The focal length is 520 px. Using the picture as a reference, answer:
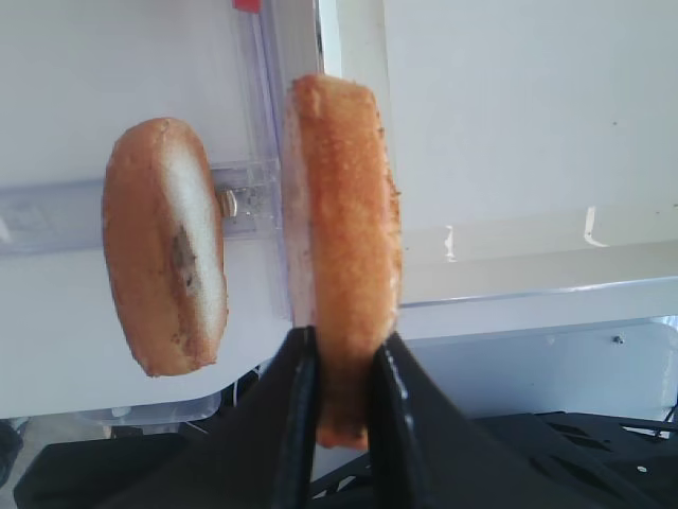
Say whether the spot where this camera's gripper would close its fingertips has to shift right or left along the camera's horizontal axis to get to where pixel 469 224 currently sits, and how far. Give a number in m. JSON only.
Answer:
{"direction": "right", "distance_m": 0.065}

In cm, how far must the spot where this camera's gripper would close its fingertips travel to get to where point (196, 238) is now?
8.5

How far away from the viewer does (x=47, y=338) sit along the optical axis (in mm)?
270

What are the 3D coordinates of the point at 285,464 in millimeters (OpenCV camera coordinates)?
(-7, 30, 67)

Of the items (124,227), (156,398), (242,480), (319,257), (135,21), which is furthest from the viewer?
(156,398)

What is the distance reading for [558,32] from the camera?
231 millimetres

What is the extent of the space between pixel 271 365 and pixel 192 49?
0.172 m

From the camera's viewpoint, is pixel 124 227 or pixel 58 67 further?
pixel 58 67

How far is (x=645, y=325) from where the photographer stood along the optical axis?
1.690 feet

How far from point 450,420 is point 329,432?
0.130ft

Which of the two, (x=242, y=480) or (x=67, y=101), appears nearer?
(x=242, y=480)

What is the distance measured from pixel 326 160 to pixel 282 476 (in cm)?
5.6

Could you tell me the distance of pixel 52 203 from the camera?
24.5 centimetres

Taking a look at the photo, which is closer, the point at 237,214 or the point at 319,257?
the point at 319,257

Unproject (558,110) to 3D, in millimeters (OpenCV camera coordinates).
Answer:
(102, -56, 243)

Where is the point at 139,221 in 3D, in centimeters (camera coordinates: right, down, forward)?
(-5.9, -0.3, 15.4)

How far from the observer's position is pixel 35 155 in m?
0.237

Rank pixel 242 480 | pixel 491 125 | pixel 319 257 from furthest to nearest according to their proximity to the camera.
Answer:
pixel 491 125
pixel 319 257
pixel 242 480

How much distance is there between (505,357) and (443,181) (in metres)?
0.335

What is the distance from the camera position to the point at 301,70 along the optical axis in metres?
0.229

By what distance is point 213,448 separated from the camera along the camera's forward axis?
7.2 cm

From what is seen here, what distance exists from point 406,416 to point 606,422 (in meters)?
0.523

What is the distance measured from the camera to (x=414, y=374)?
9.4 cm

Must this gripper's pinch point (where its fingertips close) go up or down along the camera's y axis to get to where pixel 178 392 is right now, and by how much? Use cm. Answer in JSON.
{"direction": "down", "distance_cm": 6.1}

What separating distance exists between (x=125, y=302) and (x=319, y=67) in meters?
0.122

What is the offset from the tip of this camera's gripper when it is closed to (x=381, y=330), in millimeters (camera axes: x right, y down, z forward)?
(7, -9, -20)

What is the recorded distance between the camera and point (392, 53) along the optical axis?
0.230 m
